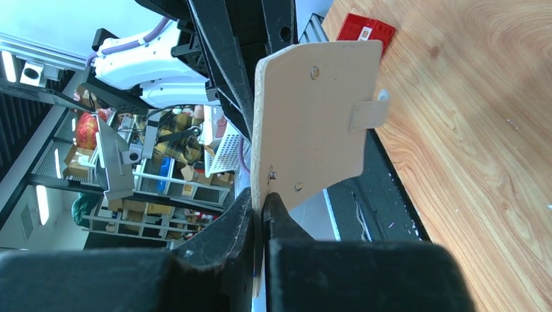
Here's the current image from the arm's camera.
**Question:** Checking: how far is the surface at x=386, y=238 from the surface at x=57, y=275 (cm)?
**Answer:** 35.8

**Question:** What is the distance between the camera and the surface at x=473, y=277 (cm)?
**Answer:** 24.7

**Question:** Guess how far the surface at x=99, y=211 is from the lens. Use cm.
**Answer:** 432.9

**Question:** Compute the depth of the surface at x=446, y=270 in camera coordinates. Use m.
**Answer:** 0.033

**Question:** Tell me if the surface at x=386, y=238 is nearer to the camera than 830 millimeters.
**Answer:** Yes

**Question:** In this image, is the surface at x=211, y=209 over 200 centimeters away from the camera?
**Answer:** Yes

